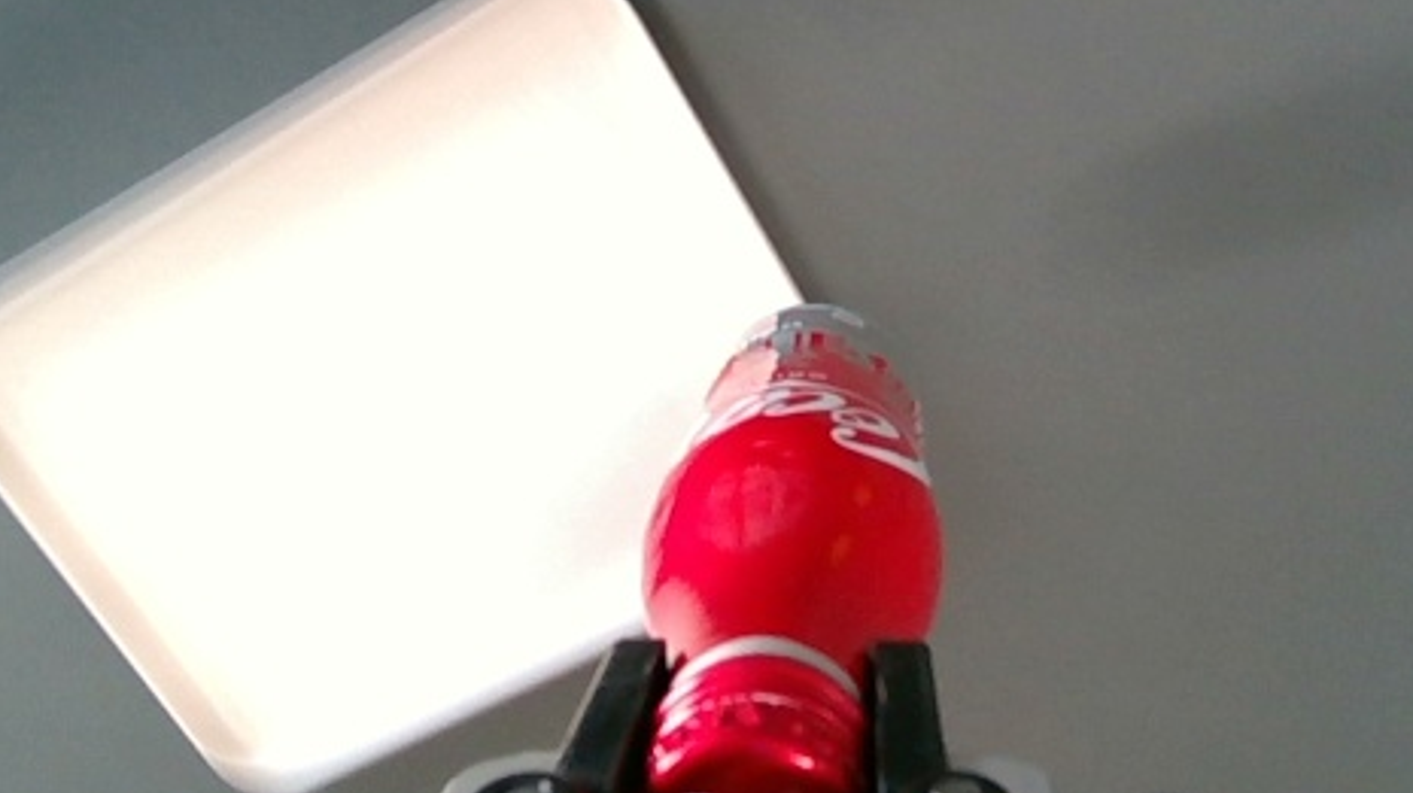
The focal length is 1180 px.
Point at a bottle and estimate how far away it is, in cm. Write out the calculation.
Pixel: (797, 533)
Edges: (647, 622), (923, 629)
Span in the image = √((923 - 647)² + (629 - 622)²) = 276 px
Actual span ≈ 3.8 cm
Depth = focal length · actual span / span in the image = 1180 · 3.8 / 276 = 16.2 cm
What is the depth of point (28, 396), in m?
0.515
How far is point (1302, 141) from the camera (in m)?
0.450
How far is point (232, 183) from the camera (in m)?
0.482
